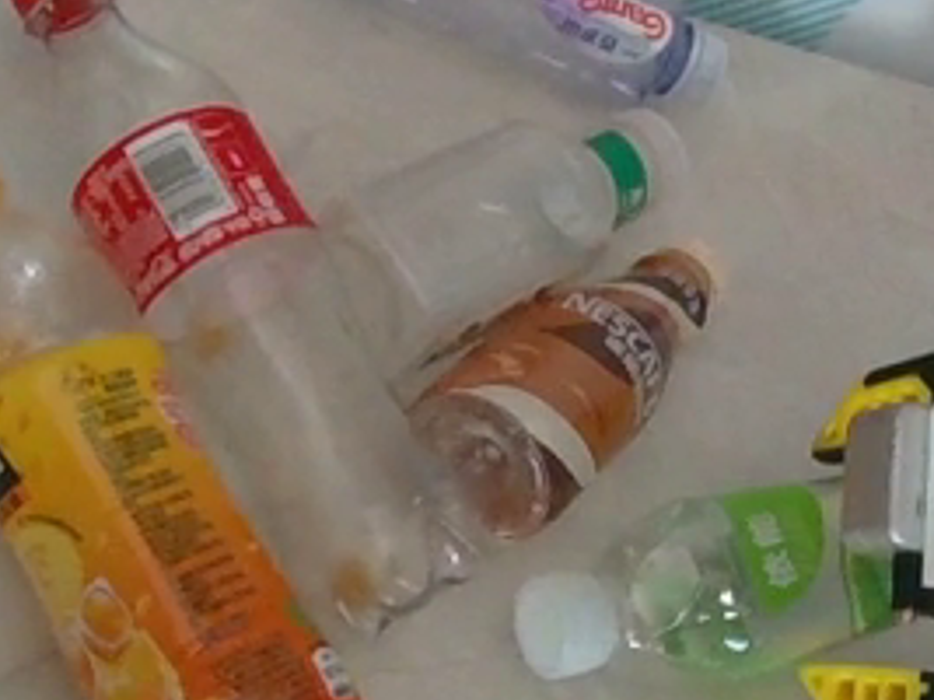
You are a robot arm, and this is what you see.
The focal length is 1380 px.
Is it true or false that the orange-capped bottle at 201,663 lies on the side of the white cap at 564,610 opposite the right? True
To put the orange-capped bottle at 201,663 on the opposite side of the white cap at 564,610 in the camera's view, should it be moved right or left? Right
